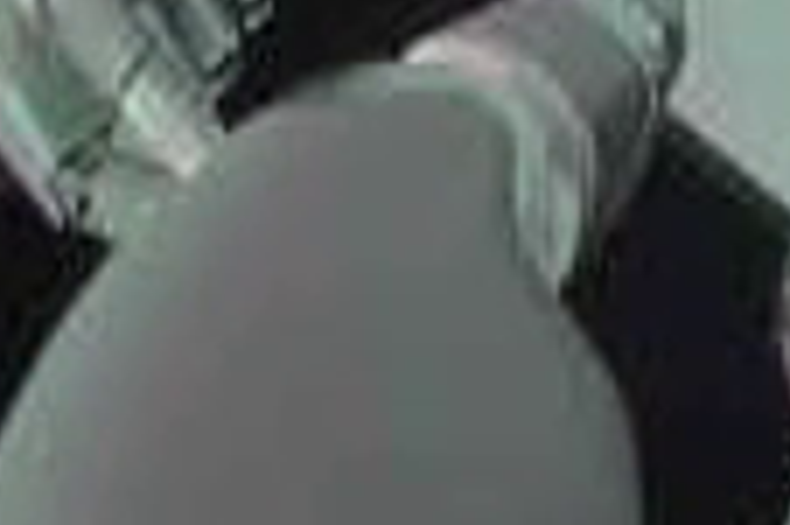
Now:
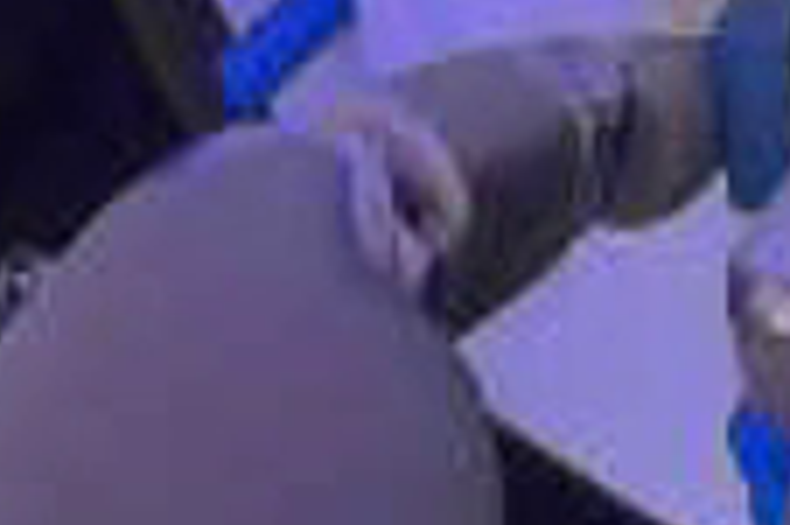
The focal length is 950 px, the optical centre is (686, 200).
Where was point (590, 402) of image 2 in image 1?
[770, 88]
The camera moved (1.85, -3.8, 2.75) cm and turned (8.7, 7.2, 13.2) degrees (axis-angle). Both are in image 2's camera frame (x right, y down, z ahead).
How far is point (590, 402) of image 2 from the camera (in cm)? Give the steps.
In image 1: (770, 88)
Lens distortion: too large to triangulate
Depth by eye ~ 32.9 cm
